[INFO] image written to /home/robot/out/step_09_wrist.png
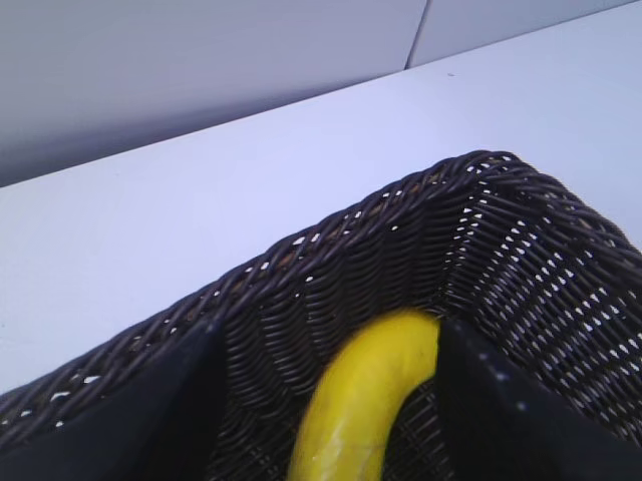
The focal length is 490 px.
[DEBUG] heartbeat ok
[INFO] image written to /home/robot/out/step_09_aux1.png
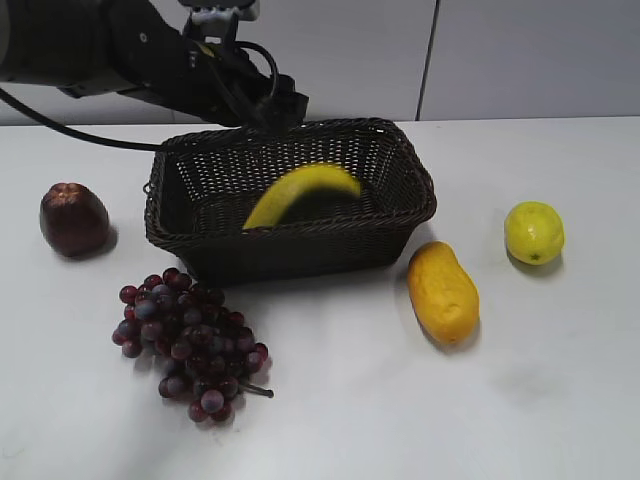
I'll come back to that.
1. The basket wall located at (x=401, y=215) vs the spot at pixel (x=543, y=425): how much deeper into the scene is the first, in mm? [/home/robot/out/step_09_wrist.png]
The basket wall located at (x=401, y=215) is farther from the camera than the spot at pixel (x=543, y=425) by 155 millimetres.
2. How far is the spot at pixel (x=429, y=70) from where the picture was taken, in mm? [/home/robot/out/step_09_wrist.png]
Looking through the camera, the spot at pixel (x=429, y=70) is about 414 millimetres away.
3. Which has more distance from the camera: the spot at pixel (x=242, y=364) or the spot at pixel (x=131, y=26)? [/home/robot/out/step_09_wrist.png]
Of the pair the spot at pixel (x=131, y=26) and the spot at pixel (x=242, y=364), the one farther out is the spot at pixel (x=131, y=26).
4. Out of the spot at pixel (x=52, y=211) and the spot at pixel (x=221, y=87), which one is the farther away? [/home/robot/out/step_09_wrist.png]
When the spot at pixel (x=52, y=211) and the spot at pixel (x=221, y=87) are compared by camera distance, the farther is the spot at pixel (x=221, y=87).
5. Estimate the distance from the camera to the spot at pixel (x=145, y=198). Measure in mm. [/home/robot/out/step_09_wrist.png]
The depth of the spot at pixel (x=145, y=198) is 313 millimetres.
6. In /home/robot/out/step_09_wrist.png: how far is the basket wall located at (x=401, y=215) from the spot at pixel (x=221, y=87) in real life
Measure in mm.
The real-world distance between the spot at pixel (x=221, y=87) and the basket wall located at (x=401, y=215) is approximately 195 millimetres.
